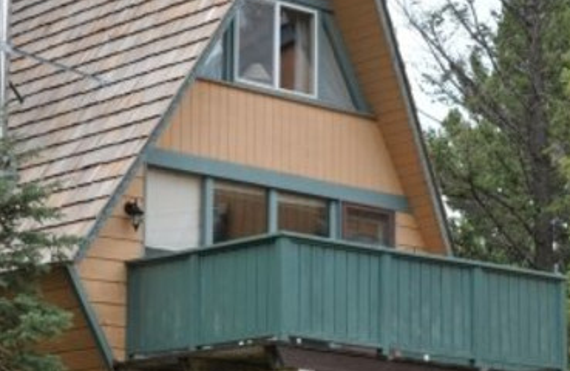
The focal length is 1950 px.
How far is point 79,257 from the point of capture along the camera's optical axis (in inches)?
772

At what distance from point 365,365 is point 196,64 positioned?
3.61m

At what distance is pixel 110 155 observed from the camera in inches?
797

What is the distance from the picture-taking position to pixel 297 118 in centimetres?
2286

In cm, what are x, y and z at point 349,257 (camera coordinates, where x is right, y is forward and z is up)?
(65, 1948, -72)

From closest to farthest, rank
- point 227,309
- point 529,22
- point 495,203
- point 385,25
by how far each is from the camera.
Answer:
1. point 227,309
2. point 385,25
3. point 529,22
4. point 495,203

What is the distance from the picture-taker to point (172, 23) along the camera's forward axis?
21257mm

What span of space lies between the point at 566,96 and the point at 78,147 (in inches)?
523

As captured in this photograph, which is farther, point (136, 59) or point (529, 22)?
point (529, 22)

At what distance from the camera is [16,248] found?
1894 centimetres

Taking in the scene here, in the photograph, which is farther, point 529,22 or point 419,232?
point 529,22

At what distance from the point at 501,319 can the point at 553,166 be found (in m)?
11.6

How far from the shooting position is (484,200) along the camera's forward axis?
119 ft

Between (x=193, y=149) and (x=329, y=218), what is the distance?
2.43 m

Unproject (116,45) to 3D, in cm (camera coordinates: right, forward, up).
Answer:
(-190, 2192, 158)

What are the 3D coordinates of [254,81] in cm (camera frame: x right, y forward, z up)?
(-36, 2243, 120)

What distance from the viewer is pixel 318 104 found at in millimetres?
23093

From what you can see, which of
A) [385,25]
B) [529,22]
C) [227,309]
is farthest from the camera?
[529,22]

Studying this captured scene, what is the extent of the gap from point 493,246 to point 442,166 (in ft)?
18.4

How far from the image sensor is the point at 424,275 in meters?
20.2

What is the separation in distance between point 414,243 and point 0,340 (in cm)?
747

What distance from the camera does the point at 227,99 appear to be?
22.0 meters

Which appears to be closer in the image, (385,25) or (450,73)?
(385,25)
